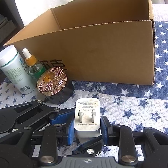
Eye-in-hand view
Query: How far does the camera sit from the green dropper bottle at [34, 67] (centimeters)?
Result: The depth is 24.8 cm.
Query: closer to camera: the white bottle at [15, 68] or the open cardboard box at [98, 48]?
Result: The nearer one is the open cardboard box.
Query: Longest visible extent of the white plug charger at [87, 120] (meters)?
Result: My estimate is 0.037 m.
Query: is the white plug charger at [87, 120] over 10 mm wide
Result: Yes.
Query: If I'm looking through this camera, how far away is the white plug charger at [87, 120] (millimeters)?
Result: Close to 118 mm.
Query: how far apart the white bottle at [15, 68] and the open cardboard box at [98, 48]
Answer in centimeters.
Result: roughly 17.0 cm
